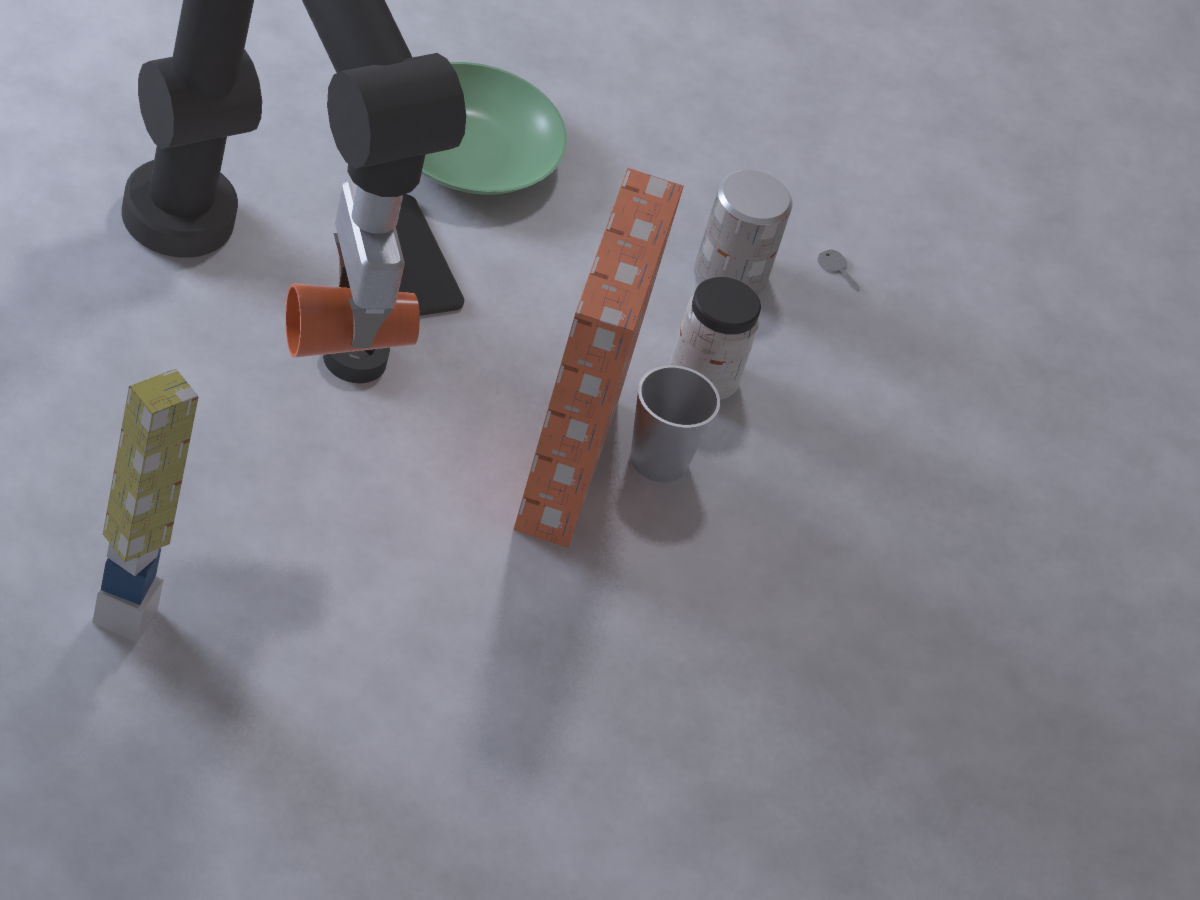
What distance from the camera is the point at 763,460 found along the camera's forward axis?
397.8 centimetres

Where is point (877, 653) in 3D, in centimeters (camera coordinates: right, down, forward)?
(25.3, 18.6, 384.3)

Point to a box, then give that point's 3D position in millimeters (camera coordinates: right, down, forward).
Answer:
(150, 464), at (-375, 12, 3513)

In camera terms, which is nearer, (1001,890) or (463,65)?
(1001,890)

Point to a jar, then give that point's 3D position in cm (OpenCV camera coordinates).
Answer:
(718,332), at (11.1, -11.0, 394.5)

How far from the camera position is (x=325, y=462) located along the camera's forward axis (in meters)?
3.863

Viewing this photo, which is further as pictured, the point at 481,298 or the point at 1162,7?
the point at 1162,7

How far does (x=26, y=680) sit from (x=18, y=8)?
0.855 metres

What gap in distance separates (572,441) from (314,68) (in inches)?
25.54

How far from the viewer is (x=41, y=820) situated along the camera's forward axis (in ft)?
11.573

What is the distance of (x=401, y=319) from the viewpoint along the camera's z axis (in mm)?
3699

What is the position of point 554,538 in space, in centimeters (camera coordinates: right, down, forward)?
(-4.2, 8.1, 384.8)

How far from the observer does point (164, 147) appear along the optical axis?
153.55 inches

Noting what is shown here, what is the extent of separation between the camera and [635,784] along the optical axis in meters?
3.683

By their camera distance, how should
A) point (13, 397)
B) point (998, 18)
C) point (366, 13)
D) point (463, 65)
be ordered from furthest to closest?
point (998, 18)
point (463, 65)
point (13, 397)
point (366, 13)

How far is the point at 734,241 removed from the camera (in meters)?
4.059

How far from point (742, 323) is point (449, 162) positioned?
15.46 inches

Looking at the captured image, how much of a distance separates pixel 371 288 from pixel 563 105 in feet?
2.299

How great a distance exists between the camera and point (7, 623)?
12.012 ft
